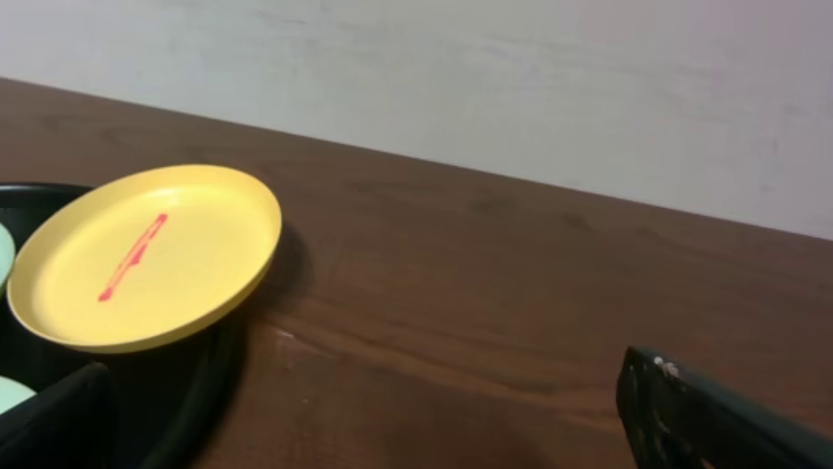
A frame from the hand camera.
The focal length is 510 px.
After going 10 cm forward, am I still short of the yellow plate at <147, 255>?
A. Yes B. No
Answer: A
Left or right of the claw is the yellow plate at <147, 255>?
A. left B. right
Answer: A
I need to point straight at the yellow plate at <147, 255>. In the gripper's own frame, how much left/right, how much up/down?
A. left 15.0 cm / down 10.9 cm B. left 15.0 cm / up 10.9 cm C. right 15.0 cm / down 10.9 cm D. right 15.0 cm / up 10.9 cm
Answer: A
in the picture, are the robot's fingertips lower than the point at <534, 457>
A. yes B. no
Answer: B
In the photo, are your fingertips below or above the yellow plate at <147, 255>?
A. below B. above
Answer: A
